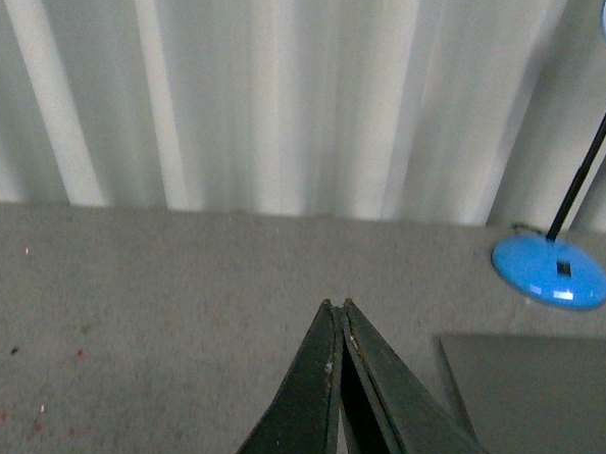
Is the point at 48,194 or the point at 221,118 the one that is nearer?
the point at 221,118

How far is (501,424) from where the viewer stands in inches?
13.63

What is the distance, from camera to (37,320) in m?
0.416

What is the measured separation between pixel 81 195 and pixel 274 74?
0.352m

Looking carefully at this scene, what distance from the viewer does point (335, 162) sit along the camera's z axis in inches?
23.63

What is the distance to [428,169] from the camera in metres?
0.612

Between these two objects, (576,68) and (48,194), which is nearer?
(576,68)

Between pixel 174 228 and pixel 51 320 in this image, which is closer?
pixel 51 320

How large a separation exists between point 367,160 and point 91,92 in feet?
1.281

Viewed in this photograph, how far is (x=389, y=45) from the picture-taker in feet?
1.624

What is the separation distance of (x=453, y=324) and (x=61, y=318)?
16.61 inches

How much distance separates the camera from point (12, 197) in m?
0.617

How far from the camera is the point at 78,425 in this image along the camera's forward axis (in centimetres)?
32.2

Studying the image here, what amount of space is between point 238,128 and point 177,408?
376mm

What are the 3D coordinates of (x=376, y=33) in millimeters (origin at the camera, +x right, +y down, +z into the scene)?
(89, -234, 493)

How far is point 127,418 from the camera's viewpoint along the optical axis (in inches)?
13.03

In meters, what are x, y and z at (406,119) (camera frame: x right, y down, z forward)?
(0.138, -0.143, 0.547)
